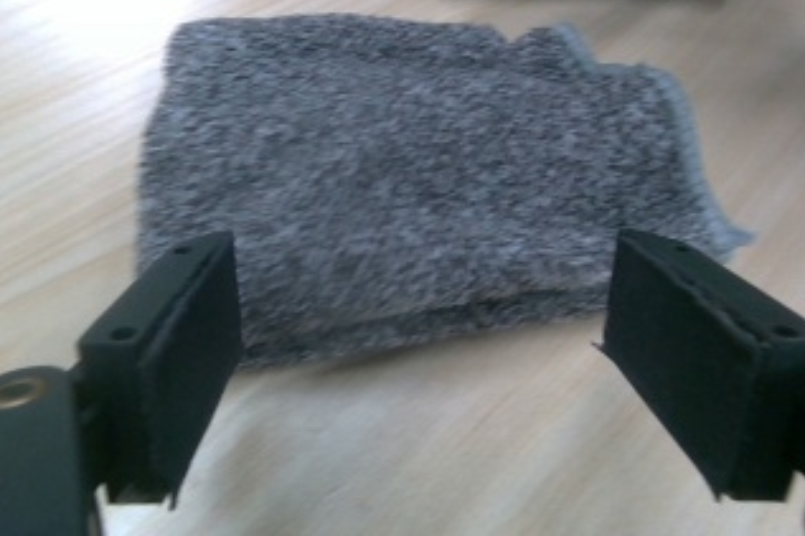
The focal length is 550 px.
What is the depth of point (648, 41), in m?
0.22
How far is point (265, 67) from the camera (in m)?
0.14
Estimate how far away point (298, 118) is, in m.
0.13
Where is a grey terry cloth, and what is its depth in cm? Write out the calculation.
Location: (425, 161)
Edge pixels: (139, 198), (700, 167)
Span in pixels = sqrt((700 - 139)^2 + (198 - 167)^2) = 562 px
Actual span ≈ 12.9 cm
Depth = focal length * actual span / span in pixels = 550 * 12.9 / 562 = 12.6 cm
